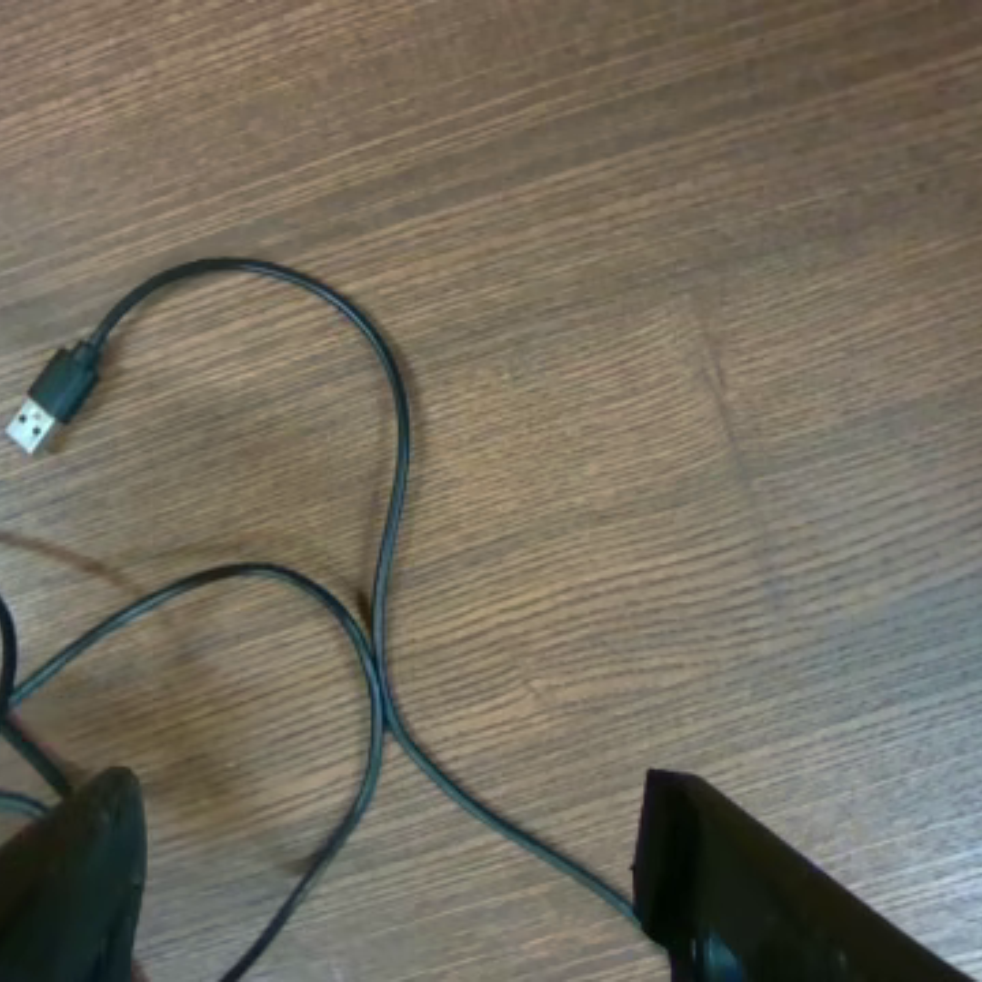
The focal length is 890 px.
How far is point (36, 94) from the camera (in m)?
0.26
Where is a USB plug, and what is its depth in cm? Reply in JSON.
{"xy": [66, 380], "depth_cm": 24.5}
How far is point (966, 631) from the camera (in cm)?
24.5
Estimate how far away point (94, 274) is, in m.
0.25
